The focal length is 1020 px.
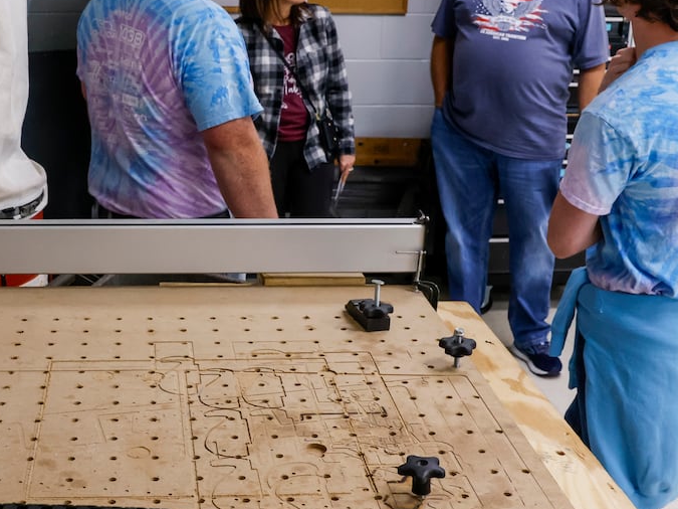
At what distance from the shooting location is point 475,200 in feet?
12.8

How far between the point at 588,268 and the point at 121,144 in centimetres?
103

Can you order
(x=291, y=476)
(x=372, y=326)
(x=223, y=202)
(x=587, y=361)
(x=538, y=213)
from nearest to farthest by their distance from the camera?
1. (x=291, y=476)
2. (x=372, y=326)
3. (x=587, y=361)
4. (x=223, y=202)
5. (x=538, y=213)

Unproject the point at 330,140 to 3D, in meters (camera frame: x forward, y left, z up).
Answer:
(3.68, 0.04, 0.41)

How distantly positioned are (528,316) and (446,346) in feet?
8.13

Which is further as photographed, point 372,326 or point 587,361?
point 587,361

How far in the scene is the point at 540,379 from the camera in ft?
12.2

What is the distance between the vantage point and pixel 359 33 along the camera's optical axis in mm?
4136

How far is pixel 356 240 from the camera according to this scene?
168cm

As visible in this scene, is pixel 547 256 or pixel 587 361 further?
pixel 547 256

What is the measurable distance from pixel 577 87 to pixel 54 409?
301cm

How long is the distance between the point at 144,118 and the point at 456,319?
0.82m

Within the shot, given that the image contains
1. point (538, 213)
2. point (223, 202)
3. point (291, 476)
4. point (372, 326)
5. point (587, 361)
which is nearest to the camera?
point (291, 476)

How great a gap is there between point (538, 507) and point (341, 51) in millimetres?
2751

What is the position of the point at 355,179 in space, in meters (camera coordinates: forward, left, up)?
(4.09, -0.05, 0.30)

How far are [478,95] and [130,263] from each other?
230cm

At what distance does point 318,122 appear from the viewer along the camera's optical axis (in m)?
3.62

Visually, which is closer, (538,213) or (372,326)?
(372,326)

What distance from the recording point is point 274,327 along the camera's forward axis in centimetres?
155

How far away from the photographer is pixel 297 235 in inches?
65.2

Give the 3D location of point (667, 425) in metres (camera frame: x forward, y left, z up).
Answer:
(1.89, -0.56, -0.30)

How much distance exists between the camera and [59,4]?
375 cm

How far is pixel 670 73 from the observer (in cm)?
171
